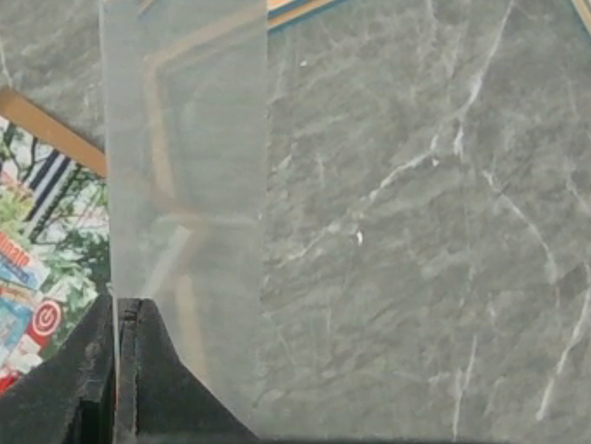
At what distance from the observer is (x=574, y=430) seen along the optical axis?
0.46m

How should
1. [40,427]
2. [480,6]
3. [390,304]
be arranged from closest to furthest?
[40,427] < [390,304] < [480,6]

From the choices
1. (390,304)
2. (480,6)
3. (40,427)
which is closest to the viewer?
(40,427)

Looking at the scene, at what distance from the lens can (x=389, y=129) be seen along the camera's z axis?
0.56m

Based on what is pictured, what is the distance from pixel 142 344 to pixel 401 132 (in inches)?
18.10

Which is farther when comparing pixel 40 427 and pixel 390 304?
pixel 390 304

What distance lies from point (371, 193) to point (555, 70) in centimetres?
14.3

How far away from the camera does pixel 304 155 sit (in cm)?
57.1

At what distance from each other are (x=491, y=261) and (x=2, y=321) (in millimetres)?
375

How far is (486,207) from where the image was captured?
20.34 inches

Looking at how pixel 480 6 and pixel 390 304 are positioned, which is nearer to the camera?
pixel 390 304

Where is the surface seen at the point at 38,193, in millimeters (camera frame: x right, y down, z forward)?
(-221, -25, 622)

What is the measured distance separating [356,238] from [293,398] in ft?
0.38

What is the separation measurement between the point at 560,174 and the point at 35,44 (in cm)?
48.3

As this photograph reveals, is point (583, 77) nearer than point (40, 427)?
No

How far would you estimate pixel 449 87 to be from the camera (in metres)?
0.56

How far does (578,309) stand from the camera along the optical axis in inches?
18.89

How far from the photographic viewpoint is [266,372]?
521 mm

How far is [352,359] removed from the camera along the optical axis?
507mm

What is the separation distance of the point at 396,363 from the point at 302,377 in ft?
0.20

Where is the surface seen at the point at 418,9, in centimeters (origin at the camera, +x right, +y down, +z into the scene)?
(8.8, -15.8, 58.4)

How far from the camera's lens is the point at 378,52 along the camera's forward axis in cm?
58.2

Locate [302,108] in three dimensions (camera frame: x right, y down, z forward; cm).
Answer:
(0.3, -8.7, 58.6)
